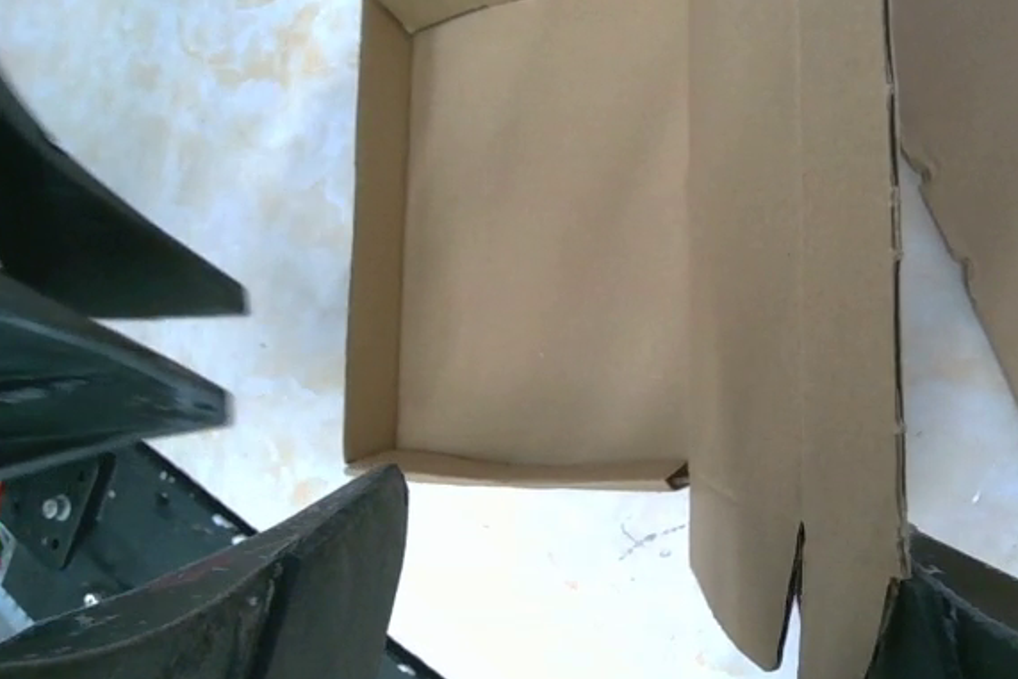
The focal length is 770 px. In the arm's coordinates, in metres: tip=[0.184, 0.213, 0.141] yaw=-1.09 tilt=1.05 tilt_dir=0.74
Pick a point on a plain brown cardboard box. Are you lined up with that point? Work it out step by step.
Plain brown cardboard box: pixel (623, 296)
Going straight down, the gripper lands at: (752, 477)
Offset right in the picture: about -0.047 m
Offset up in the picture: about 0.067 m
Picture right, in the arm's axes = (cos(yaw), sin(yaw)) = (cos(-1.09), sin(-1.09)) = (0.462, -0.887)
Picture up, in the arm's axes = (-sin(yaw), cos(yaw)) = (0.887, 0.462)
Move = offset right * picture right + offset up * picture up = -0.047 * (0.462, -0.887) + 0.067 * (0.887, 0.462) = (0.038, 0.073) m
New position = tip + move = (0.184, 0.213) + (0.038, 0.073) = (0.222, 0.286) m
Distance to move = sqrt(0.038^2 + 0.073^2) = 0.082 m
Lined up (within 0.02 m)? 0.082 >= 0.02, so no
